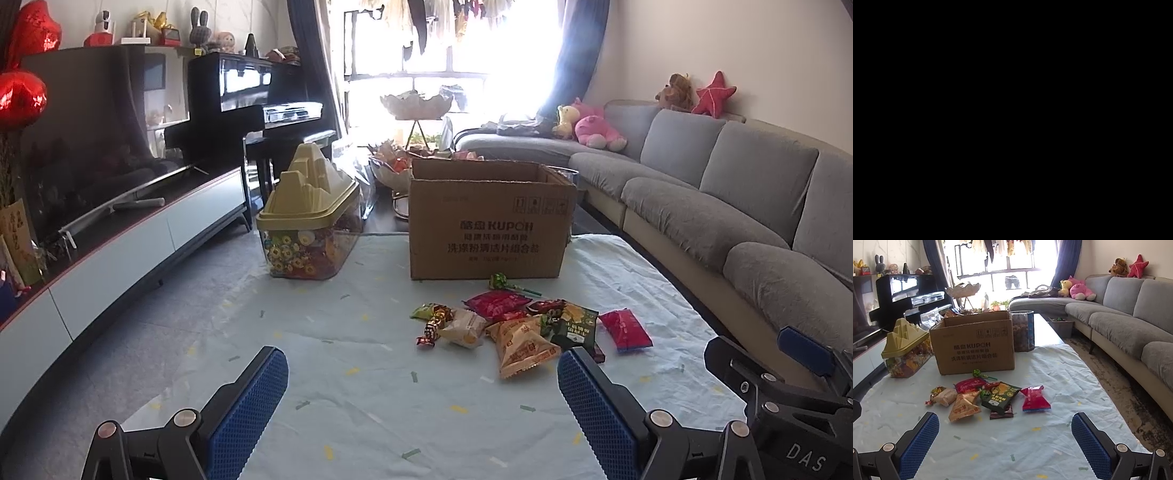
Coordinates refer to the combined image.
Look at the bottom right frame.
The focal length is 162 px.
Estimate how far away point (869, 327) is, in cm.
140.5
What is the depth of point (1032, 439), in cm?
25.2
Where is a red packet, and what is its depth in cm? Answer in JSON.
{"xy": [1035, 398], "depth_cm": 31.6}
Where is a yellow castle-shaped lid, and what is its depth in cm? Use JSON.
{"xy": [902, 339], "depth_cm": 46.0}
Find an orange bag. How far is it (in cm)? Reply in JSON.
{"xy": [963, 407], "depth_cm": 30.0}
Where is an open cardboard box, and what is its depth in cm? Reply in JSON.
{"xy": [974, 348], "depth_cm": 43.5}
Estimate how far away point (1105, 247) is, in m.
1.683
